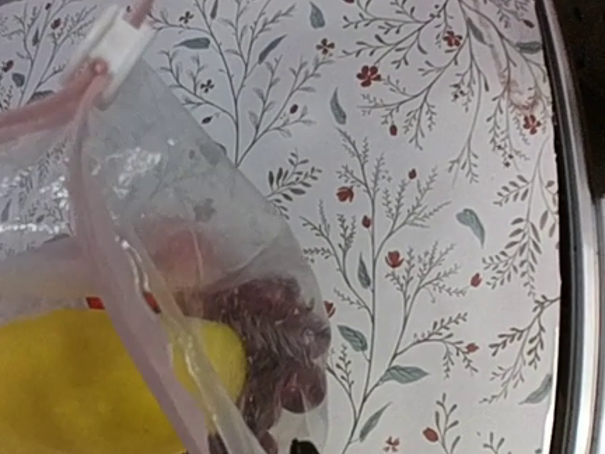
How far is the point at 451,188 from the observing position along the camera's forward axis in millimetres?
319

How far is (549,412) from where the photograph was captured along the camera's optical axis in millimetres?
267

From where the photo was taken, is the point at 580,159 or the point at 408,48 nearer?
the point at 580,159

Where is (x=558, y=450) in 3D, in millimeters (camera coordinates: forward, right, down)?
(265, 173, 147)

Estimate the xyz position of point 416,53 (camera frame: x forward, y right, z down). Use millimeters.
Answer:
(352, 92, -134)

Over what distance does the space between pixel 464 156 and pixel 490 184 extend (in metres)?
0.03

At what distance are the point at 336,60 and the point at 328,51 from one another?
0.01 metres

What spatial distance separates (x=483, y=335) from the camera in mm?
290

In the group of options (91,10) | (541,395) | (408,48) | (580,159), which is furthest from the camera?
(91,10)

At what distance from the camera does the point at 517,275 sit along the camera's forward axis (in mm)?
295

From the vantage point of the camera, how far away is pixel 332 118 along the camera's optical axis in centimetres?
35.0

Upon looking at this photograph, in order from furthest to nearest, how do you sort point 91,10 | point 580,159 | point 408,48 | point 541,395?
point 91,10
point 408,48
point 580,159
point 541,395

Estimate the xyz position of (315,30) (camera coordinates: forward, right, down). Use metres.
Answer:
(0.375, 0.013, -0.163)

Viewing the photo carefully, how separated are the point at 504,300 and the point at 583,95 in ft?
0.54

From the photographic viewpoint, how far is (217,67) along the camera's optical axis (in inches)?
15.07

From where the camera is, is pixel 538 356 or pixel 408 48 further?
pixel 408 48

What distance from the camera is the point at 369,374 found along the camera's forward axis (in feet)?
0.97

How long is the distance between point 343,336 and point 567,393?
15.8 cm

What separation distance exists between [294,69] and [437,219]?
0.16 m

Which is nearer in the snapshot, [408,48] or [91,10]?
[408,48]

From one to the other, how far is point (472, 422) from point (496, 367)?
3.8 cm

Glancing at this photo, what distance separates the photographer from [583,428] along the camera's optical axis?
0.26 m

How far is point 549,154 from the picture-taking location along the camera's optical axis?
312 millimetres
